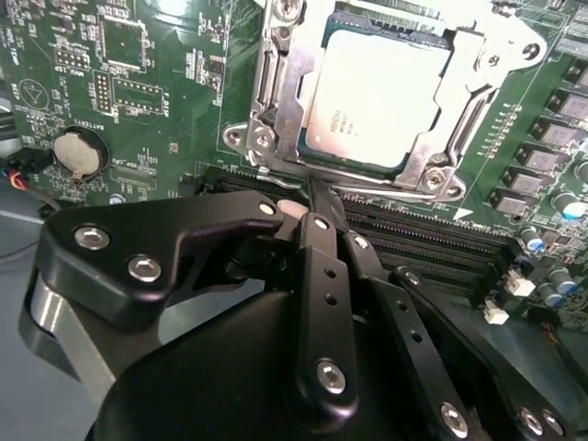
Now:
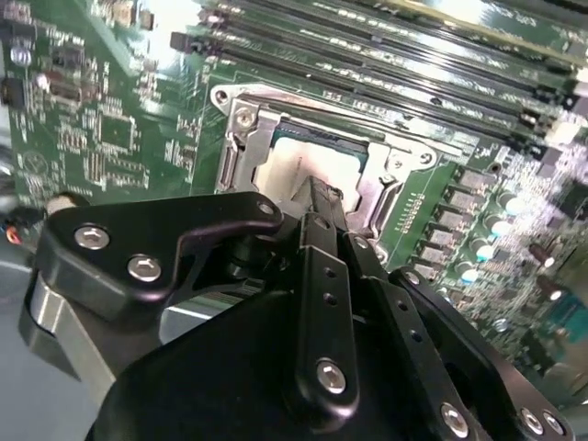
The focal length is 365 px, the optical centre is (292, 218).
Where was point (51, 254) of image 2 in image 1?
on the gripper
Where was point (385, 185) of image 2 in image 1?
[472, 93]
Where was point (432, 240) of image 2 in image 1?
[528, 165]
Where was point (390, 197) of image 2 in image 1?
[478, 109]
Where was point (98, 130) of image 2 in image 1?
[102, 43]
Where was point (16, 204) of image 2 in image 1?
[20, 146]
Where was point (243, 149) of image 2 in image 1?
[285, 53]
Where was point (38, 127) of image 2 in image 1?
[28, 43]
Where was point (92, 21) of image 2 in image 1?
out of view
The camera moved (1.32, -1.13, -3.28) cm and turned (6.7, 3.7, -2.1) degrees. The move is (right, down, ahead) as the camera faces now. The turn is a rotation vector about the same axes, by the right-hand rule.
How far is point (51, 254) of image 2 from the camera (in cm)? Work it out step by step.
In image 1: it moves with the camera, so can't triangulate
Estimated depth: about 6.6 cm
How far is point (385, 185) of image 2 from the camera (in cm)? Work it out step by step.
In image 1: (472, 93)
Lens distortion: small
With the camera's turn undone = (472, 93) rotated by (-6.7, -3.7, 2.1) degrees = (442, 148)
Shift in x = 442 - 385 = 57 px
Pixels from centre = 442 - 292 = 150 px
Depth = (focal length * move right - pixels from centre * move ahead) / shift = (365 * 1.32 - 150 * (-3.28)) / 57 = (481.8 - (-492)) / 57 = 973.8 / 57 = 17.1 cm
